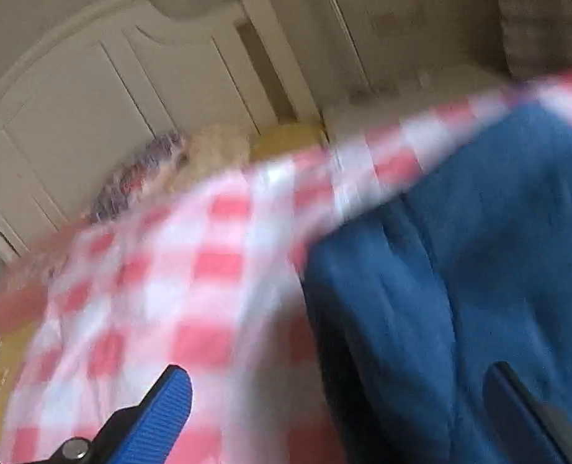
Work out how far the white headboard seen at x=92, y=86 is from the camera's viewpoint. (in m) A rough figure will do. 1.07 metres
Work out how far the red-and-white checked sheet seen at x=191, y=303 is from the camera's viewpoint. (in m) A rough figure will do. 0.37 metres
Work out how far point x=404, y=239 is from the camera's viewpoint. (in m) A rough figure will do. 0.23 metres
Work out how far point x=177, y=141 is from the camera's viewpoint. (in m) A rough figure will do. 1.01 metres
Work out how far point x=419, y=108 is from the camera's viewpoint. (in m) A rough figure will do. 0.89 metres
